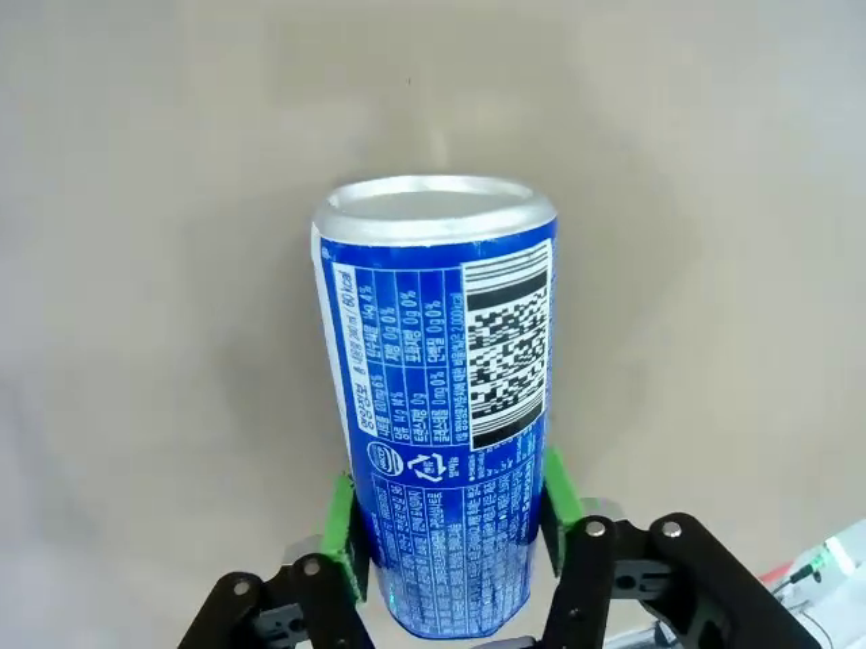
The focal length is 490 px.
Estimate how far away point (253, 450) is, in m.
0.165
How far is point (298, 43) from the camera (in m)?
0.107
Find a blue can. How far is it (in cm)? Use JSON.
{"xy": [440, 392], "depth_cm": 9.4}
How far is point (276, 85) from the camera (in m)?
0.111
